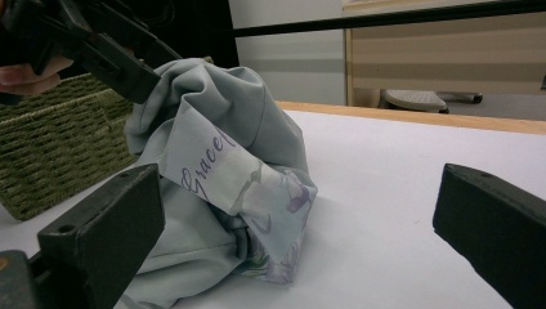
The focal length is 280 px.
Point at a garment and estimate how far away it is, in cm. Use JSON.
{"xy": [213, 149], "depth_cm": 17.9}
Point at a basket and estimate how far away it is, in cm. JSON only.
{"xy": [63, 147], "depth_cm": 37.4}
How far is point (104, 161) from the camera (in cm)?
41.8
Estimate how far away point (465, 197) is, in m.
0.078
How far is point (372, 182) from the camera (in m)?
0.320
